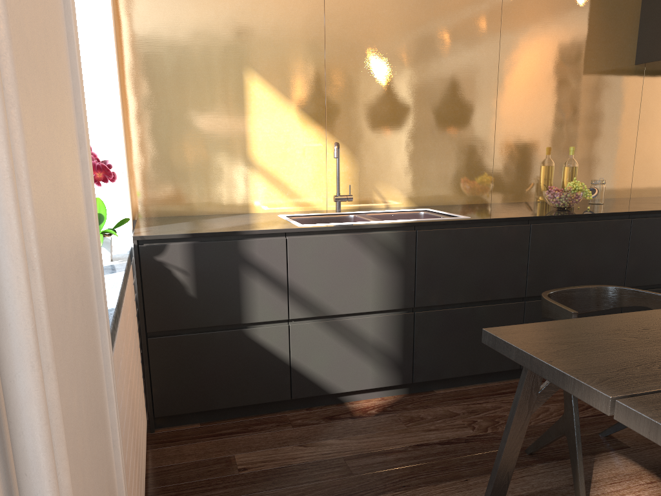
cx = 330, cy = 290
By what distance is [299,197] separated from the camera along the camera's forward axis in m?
3.22

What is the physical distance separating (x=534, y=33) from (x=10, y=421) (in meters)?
3.69

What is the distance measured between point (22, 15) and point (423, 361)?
2452mm

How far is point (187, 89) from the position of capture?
2.93 meters

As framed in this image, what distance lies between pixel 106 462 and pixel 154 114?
2.23 metres

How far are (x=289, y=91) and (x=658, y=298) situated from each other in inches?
80.6

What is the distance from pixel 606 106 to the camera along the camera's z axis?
12.0 feet

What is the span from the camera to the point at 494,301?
9.66 feet

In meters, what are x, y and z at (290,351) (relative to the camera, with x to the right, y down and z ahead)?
(-0.19, 0.28, 2.66)

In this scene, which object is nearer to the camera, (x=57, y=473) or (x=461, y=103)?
(x=57, y=473)

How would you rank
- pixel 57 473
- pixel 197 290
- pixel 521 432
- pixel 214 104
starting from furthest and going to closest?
pixel 214 104 > pixel 197 290 > pixel 521 432 > pixel 57 473

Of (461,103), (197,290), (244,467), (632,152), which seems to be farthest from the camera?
(632,152)

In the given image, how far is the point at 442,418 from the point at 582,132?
2178 millimetres

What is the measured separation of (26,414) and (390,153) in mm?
3068

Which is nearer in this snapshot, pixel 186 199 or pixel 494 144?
pixel 186 199

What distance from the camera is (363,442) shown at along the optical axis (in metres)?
2.45

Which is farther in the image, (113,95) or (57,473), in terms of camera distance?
(113,95)

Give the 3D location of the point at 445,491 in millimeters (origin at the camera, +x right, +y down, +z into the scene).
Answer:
(420, 736, 2093)

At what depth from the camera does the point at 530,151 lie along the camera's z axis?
3.58m

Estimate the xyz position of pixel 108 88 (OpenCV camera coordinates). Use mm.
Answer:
(-935, -852, 2400)

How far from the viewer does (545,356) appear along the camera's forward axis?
1524 mm

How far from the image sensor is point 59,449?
1.69 feet

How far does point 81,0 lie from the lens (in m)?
2.30
